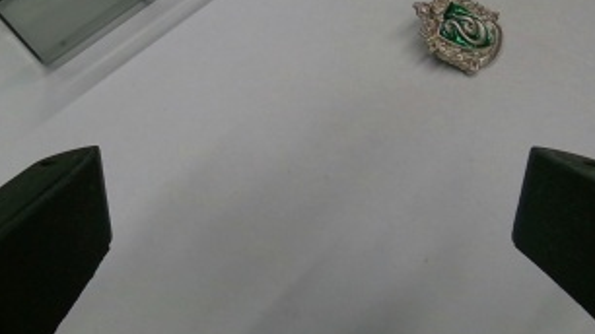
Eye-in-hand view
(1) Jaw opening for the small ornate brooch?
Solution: Width-wise, the small ornate brooch comes in at 40 mm.
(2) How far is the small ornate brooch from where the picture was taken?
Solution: Relative to the camera, the small ornate brooch sits at a depth of 176 mm.
